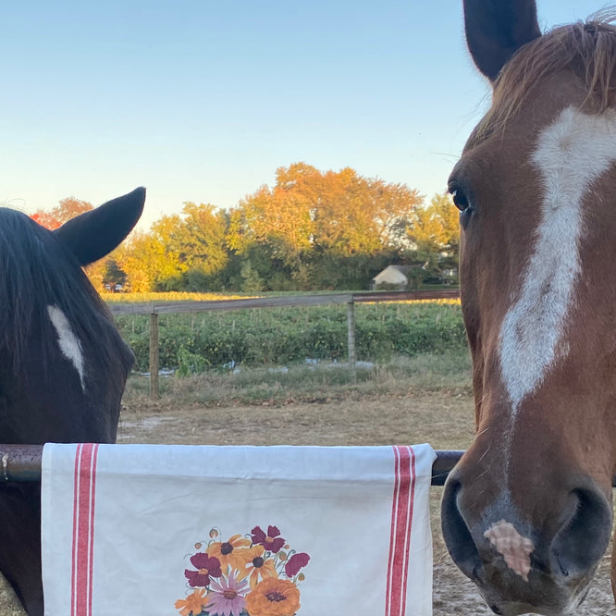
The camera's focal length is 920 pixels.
Prompt: Of pixel (482, 474) and pixel (566, 102), which sits deeper in the scene?
Response: pixel (566, 102)

Prompt: Guess how far the white kitchen towel at pixel (237, 600) is from the lens. In millimeters, please. No need to be exact.
Response: about 1120 mm

Prompt: Please report the distance between the lens and pixel (3, 293). In millimeters, please. No need to be exact.
Response: about 1566 mm

Prompt: Pixel (188, 535): less than 500 mm from camera? Reply YES or NO.
Response: NO

